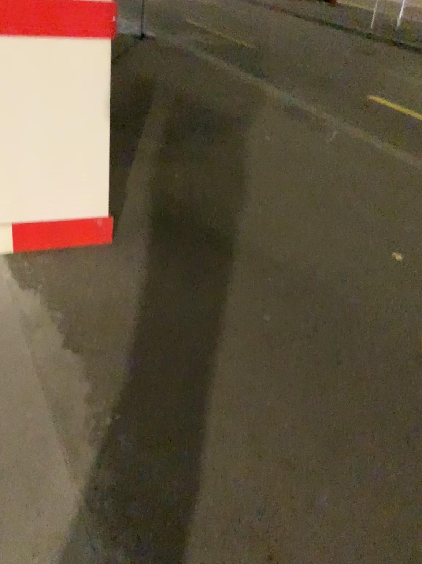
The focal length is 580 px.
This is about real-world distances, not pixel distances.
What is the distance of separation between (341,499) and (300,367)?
0.63m

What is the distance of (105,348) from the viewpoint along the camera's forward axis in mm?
2180

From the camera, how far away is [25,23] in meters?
2.35

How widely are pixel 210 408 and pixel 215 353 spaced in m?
0.31

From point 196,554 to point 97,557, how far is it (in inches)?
10.1

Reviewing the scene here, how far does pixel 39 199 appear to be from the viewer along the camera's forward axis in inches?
109

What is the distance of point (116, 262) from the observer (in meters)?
2.76

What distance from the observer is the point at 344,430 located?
79.0 inches

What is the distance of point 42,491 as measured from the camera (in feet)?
5.26

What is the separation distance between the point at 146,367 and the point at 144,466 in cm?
48

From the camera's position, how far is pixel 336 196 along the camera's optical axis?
411 cm

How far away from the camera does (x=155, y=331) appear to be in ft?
7.64

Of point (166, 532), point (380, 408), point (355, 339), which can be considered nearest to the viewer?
point (166, 532)

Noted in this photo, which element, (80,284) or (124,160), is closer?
(80,284)

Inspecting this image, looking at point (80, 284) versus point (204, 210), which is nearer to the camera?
point (80, 284)

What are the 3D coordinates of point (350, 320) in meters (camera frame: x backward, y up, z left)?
(-2.62, -0.17, -0.62)

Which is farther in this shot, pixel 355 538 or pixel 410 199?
pixel 410 199

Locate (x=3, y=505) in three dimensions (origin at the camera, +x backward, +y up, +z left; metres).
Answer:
(-1.54, -0.60, 0.56)

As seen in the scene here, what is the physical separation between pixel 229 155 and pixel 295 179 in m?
0.63

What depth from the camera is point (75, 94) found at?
2613 millimetres

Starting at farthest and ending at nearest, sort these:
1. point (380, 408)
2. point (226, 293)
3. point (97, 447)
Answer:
point (226, 293) → point (380, 408) → point (97, 447)

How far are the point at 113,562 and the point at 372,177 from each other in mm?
3764

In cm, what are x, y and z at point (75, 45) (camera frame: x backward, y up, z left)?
(-249, 101, 58)
